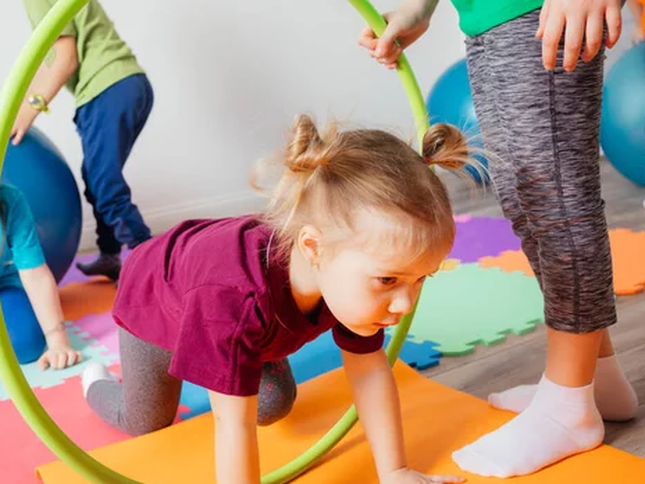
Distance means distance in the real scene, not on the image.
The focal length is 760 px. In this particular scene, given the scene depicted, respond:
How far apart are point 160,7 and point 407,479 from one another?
2245 millimetres

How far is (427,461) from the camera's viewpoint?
1130 mm

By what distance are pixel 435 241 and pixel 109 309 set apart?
1.48 metres

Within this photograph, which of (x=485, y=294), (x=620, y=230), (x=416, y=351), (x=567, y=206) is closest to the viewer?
(x=567, y=206)

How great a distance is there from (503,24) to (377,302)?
0.47m

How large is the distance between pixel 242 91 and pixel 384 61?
185 centimetres

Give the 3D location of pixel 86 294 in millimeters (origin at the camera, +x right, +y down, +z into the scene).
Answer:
(-720, 159, 2290)

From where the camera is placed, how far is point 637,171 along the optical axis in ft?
9.32

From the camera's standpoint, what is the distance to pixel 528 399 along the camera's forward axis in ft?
4.05

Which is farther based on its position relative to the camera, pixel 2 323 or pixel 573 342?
pixel 573 342

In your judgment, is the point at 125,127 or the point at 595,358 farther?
the point at 125,127

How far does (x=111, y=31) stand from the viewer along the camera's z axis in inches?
86.8

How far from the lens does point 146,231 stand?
7.45 feet

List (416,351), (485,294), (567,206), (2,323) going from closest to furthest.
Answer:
1. (2,323)
2. (567,206)
3. (416,351)
4. (485,294)

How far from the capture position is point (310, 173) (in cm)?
88

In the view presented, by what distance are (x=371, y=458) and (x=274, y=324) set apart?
1.12 ft

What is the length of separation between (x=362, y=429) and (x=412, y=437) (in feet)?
0.33

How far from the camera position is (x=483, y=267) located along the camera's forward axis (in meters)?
2.14

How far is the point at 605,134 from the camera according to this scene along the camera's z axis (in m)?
2.87

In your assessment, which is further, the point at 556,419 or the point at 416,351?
the point at 416,351

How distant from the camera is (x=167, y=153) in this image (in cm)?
292

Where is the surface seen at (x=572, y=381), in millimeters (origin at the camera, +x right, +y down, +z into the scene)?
(356, 199, 1103)

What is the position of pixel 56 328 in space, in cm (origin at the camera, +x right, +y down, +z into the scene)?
(-61, 20, 172)
